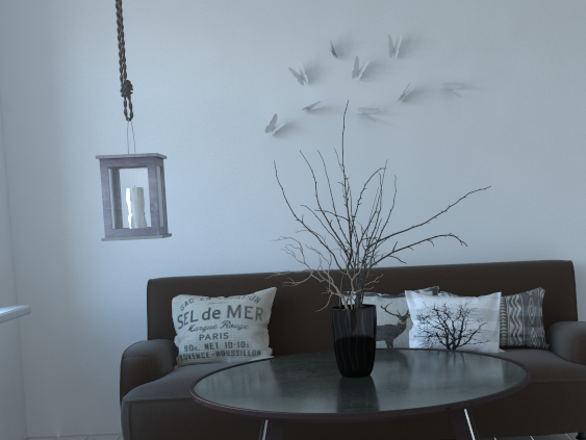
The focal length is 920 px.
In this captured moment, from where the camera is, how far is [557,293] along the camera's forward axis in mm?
4467

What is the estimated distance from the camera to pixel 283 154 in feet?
15.9

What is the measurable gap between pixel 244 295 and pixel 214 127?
36.6 inches

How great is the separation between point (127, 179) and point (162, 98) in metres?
1.44

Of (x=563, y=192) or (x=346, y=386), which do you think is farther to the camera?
(x=563, y=192)

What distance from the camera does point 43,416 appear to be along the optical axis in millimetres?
4957

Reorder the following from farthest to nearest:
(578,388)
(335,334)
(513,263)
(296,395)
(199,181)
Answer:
1. (199,181)
2. (513,263)
3. (578,388)
4. (335,334)
5. (296,395)

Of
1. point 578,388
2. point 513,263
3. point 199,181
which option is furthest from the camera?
point 199,181

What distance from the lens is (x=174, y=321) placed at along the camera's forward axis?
14.8 ft

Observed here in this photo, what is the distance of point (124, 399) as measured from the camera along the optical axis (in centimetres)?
401

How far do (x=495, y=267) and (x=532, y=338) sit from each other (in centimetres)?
43

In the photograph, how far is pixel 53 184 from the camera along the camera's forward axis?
4.93 metres

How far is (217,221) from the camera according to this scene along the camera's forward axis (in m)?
4.86

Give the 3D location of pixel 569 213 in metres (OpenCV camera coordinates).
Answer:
(1.44, -0.03, 4.72)

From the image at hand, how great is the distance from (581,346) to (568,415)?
336 mm

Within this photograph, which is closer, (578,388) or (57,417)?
(578,388)

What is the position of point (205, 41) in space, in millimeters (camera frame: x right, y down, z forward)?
(-443, -912, 4852)

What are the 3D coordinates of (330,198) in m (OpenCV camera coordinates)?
(0.20, -0.11, 4.81)

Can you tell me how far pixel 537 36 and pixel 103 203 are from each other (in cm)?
246

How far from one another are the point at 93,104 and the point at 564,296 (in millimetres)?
2594

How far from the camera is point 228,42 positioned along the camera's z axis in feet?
15.9

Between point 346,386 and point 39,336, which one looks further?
point 39,336

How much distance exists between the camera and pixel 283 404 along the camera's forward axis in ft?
10.2
